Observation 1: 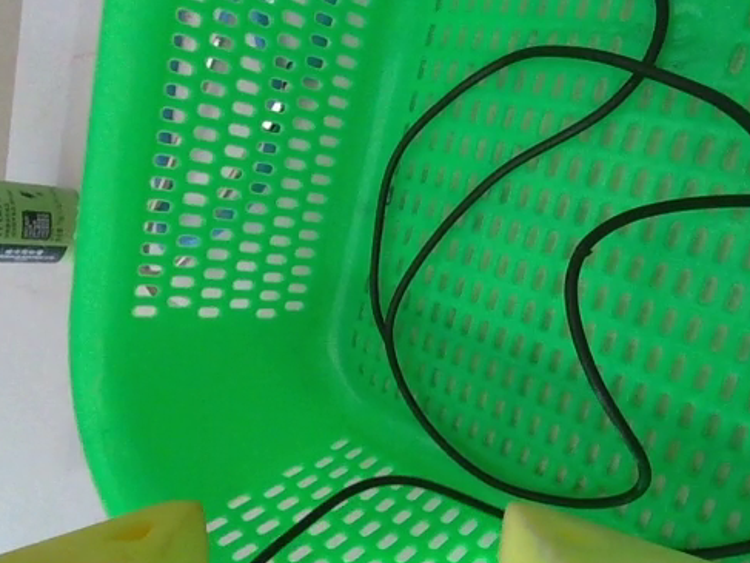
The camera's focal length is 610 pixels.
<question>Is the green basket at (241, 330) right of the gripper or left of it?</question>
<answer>left</answer>
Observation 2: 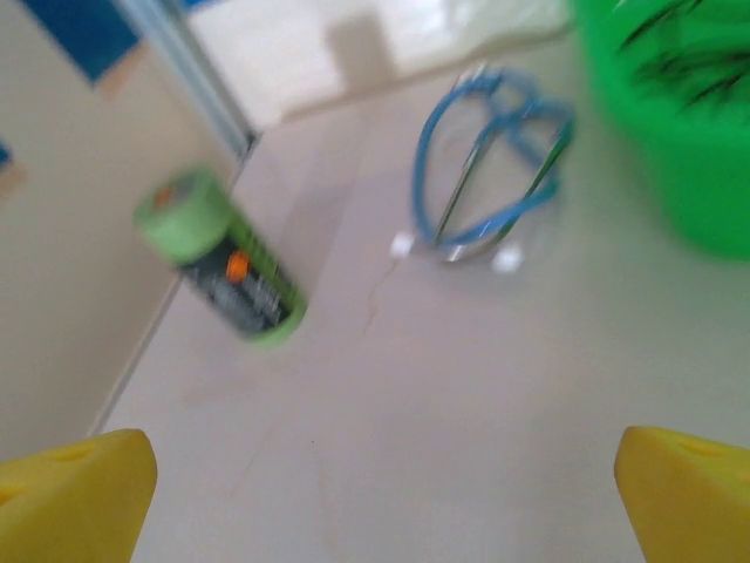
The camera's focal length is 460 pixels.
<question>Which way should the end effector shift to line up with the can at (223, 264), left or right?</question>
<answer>left</answer>
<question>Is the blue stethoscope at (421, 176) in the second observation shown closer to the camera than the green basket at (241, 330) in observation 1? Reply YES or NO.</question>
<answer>NO</answer>
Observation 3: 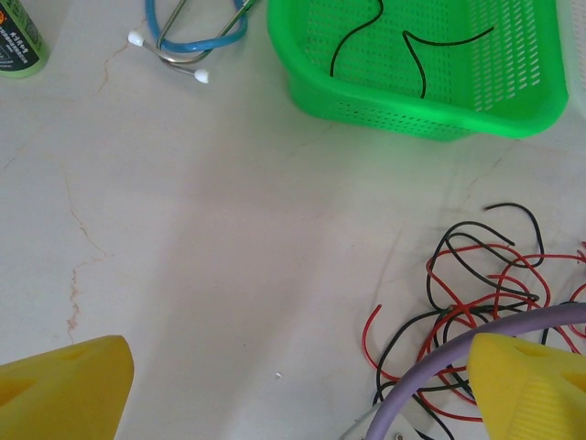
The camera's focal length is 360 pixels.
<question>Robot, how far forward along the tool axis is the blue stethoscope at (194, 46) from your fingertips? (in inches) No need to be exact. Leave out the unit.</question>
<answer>11</answer>
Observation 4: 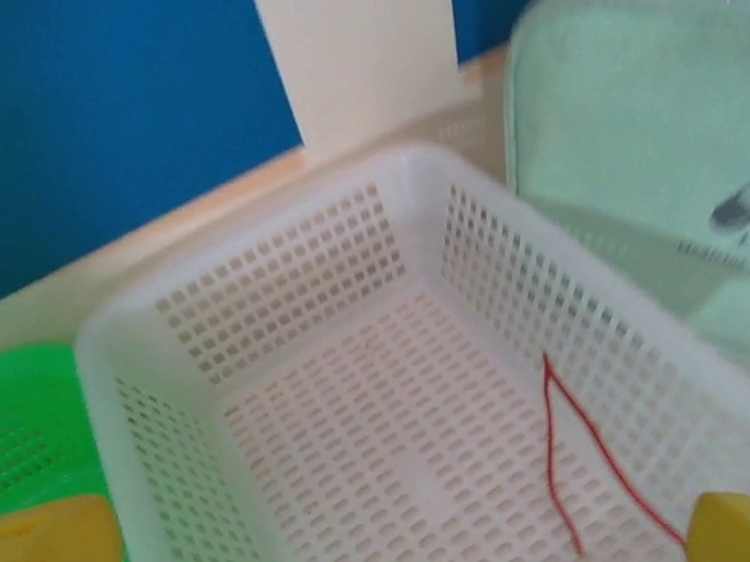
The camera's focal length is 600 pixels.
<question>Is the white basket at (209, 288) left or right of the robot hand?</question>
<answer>left</answer>
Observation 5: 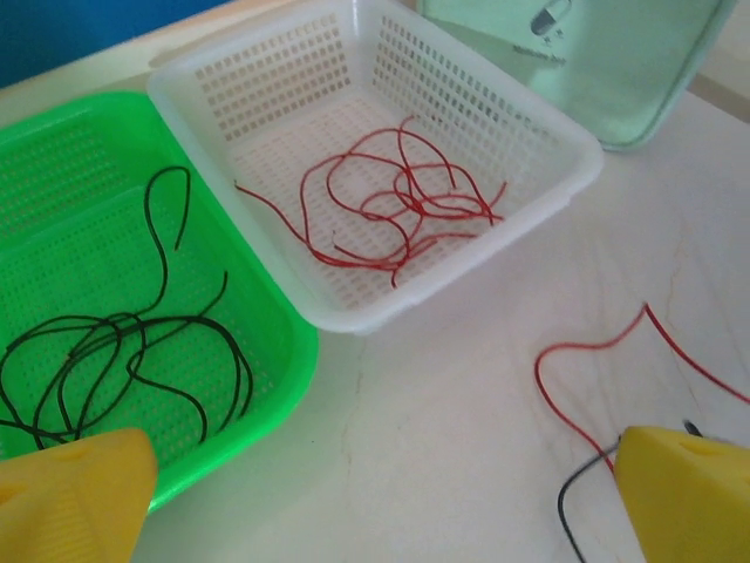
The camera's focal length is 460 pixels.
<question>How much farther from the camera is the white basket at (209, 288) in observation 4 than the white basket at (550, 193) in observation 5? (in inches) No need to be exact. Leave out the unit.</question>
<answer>2</answer>
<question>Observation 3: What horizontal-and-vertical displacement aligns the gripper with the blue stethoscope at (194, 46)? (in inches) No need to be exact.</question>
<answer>left by 4 and up by 3</answer>
